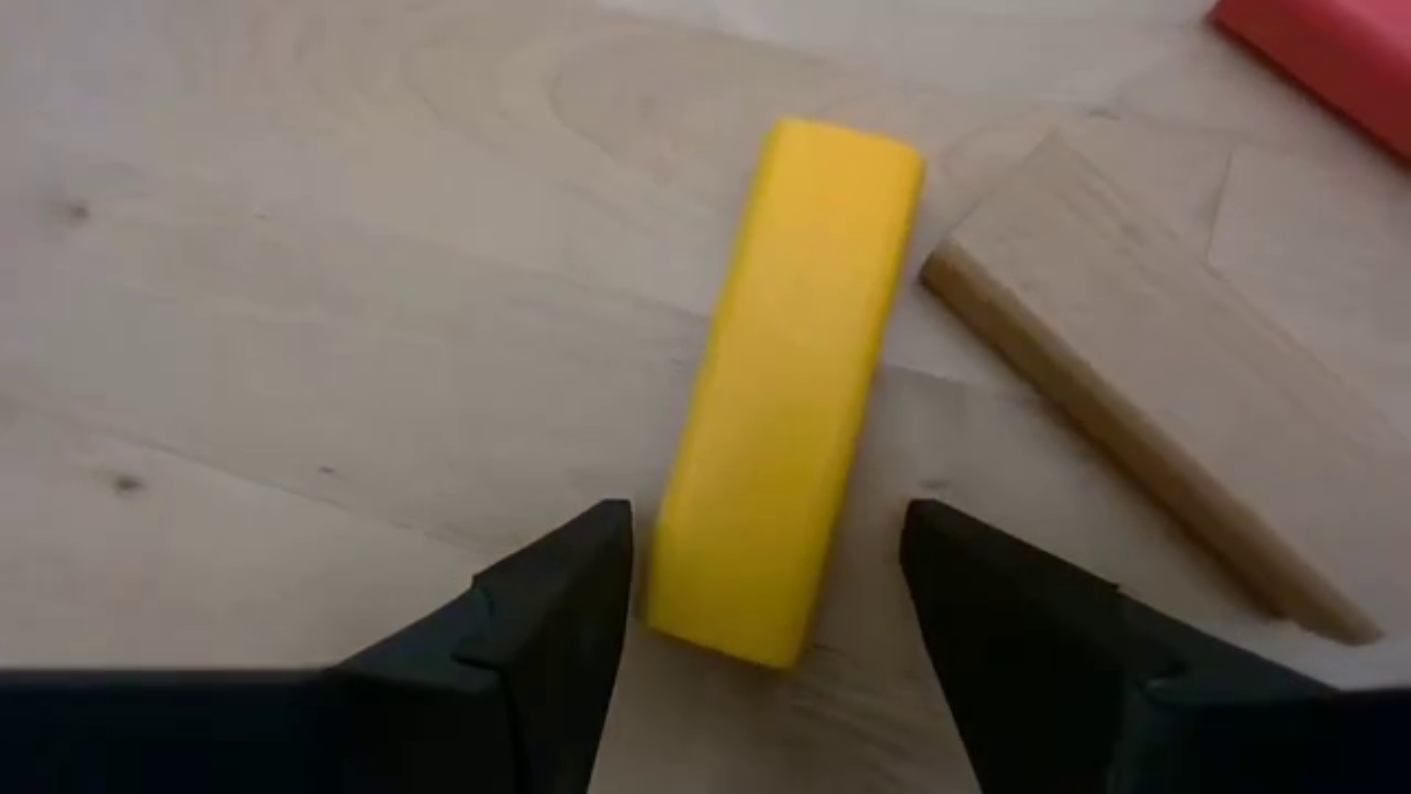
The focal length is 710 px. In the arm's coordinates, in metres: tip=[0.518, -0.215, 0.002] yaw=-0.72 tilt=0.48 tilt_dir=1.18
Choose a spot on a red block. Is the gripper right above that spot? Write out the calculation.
Red block: at (1323, 51)
Where the gripper would land: (777, 521)
Error right in the image ≈ 0.077 m
Error up in the image ≈ 0.067 m
Image right, in the arm's axes = (cos(yaw), sin(yaw)) = (cos(-0.72), sin(-0.72)) = (0.752, -0.659)
Image up, in the arm's axes = (-sin(yaw), cos(yaw)) = (0.659, 0.752)
Move = error right × image right + error up × image up = 0.077 × (0.752, -0.659) + 0.067 × (0.659, 0.752) = (0.102, 0.000) m
New position = tip + move = (0.518, -0.215) + (0.102, 0.000) = (0.620, -0.215) m
Distance to move = √(0.102² + 0.000²) = 0.102 m
Lined up (within 0.02 m)? 0.102 ≥ 0.02, so no
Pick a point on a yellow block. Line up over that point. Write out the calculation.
Yellow block: at (788, 384)
Where the gripper would land: (777, 521)
Error right in the image ≈ 0.002 m
Error up in the image ≈ 0.019 m
Image right, in the arm's axes = (cos(yaw), sin(yaw)) = (cos(-0.72), sin(-0.72)) = (0.752, -0.659)
Image up, in the arm's axes = (-sin(yaw), cos(yaw)) = (0.659, 0.752)
Move = error right × image right + error up × image up = 0.002 × (0.752, -0.659) + 0.019 × (0.659, 0.752) = (0.014, 0.013) m
New position = tip + move = (0.518, -0.215) + (0.014, 0.013) = (0.532, -0.202) m
Distance to move = √(0.014² + 0.013²) = 0.019 m
Lined up to begin with (within 0.02 m)? 0.019 < 0.02, so yes
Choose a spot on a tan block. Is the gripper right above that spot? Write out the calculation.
Tan block: at (1125, 431)
Where the gripper would land: (777, 521)
Error right in the image ≈ 0.046 m
Error up in the image ≈ 0.014 m
Image right, in the arm's axes = (cos(yaw), sin(yaw)) = (cos(-0.72), sin(-0.72)) = (0.752, -0.659)
Image up, in the arm's axes = (-sin(yaw), cos(yaw)) = (0.659, 0.752)
Move = error right × image right + error up × image up = 0.046 × (0.752, -0.659) + 0.014 × (0.659, 0.752) = (0.044, -0.020) m
New position = tip + move = (0.518, -0.215) + (0.044, -0.020) = (0.562, -0.235) m
Distance to move = √(0.044² + (-0.020)²) = 0.048 m
Lined up (within 0.02 m)? 0.048 ≥ 0.02, so no
